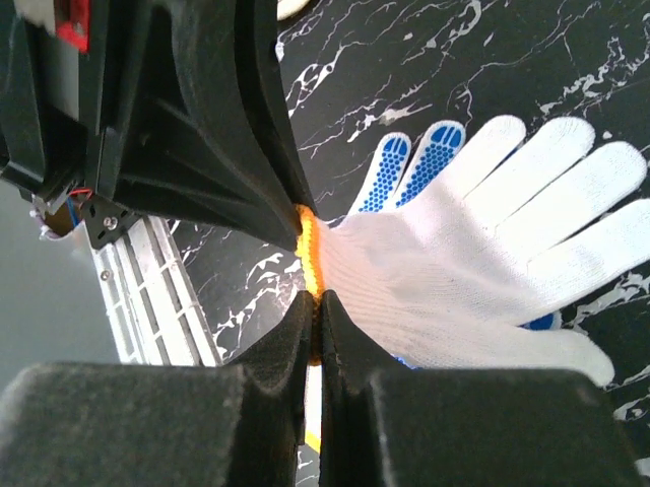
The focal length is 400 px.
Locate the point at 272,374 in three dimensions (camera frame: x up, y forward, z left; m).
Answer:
(-0.023, 0.072, 0.010)

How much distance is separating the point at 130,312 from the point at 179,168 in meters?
0.27

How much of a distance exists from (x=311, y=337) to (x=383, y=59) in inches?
10.41

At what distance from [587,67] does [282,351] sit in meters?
0.26

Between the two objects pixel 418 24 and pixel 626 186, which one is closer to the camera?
pixel 626 186

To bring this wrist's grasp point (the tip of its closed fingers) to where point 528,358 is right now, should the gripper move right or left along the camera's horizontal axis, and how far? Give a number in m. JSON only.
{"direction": "right", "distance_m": 0.098}

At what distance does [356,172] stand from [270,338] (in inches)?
8.25

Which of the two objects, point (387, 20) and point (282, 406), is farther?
point (387, 20)

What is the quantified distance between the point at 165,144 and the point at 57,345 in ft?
1.20

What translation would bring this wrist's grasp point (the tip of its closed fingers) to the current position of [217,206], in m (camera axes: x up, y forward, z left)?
(0.036, 0.007, 0.040)

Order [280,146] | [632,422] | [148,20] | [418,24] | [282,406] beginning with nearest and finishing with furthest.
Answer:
[282,406], [148,20], [280,146], [632,422], [418,24]

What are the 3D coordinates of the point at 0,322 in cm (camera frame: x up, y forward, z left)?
(-8.5, 44.9, 37.1)

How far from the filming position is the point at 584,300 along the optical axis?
0.21 metres

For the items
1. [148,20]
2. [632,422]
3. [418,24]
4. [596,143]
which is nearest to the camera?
[148,20]

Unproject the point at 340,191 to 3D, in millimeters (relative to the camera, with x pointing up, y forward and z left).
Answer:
(41, 291, -11)

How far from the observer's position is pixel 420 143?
26.5cm

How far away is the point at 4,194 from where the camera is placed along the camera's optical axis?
51.8 centimetres

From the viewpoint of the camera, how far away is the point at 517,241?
0.22 metres

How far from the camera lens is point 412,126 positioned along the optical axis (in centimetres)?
27.7

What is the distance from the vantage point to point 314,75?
33.0cm

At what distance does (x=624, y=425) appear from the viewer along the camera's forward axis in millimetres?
187

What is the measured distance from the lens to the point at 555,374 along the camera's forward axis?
0.03m

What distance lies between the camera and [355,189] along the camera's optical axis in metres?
0.28

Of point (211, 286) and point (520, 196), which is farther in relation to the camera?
point (211, 286)

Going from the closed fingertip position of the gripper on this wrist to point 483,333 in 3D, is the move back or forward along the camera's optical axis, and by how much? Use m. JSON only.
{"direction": "forward", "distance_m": 0.044}

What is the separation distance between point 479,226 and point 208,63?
0.19 meters

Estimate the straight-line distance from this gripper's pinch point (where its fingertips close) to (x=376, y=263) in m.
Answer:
0.07
